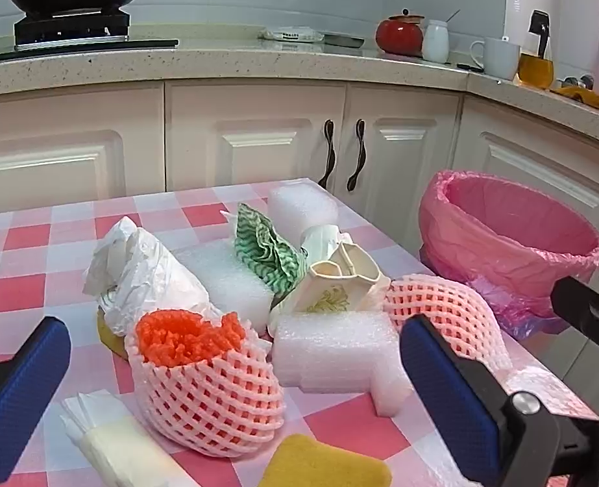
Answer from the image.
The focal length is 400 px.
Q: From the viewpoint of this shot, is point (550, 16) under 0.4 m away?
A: Nope.
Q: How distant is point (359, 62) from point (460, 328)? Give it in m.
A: 0.453 m.
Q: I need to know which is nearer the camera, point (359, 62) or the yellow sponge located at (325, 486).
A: The yellow sponge located at (325, 486).
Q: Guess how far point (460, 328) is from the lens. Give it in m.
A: 0.265 m.
